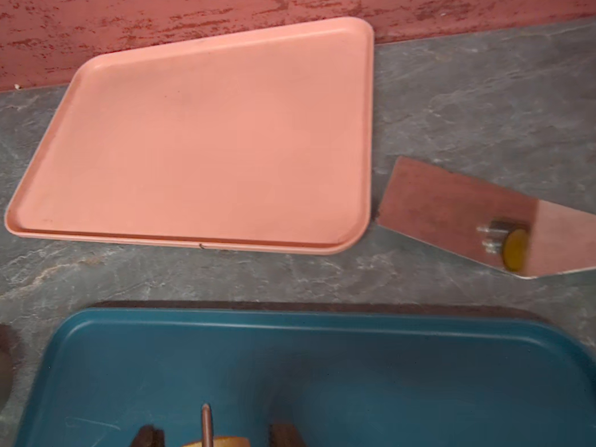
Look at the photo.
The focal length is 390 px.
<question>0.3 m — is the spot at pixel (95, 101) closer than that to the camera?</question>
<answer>no</answer>
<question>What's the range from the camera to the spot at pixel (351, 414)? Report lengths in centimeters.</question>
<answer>about 25.9 cm</answer>
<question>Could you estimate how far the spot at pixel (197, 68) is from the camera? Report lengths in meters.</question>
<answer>about 0.454 m</answer>
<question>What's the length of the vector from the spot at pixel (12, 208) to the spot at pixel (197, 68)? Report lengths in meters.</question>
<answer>about 0.265 m</answer>
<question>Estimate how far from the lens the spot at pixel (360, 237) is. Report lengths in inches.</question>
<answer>about 12.8 in</answer>
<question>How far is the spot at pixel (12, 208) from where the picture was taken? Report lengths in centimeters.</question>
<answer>about 37.5 cm</answer>
